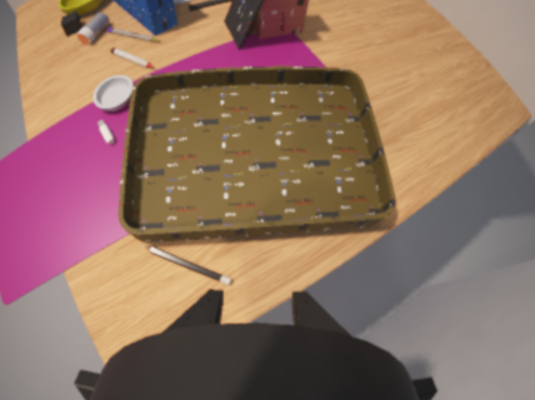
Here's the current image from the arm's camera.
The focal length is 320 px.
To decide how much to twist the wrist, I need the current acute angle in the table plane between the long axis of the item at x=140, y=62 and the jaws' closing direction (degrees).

30

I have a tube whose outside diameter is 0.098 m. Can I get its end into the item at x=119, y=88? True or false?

False

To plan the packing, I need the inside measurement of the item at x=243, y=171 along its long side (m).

0.307

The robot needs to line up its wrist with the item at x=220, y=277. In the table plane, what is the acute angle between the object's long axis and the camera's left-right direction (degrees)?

20

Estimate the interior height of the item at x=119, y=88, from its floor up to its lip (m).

0.013

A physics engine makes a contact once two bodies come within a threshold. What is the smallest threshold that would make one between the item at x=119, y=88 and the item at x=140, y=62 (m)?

0.039

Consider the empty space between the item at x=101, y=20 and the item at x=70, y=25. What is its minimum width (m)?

0.029

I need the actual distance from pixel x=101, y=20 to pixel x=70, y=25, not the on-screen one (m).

0.073

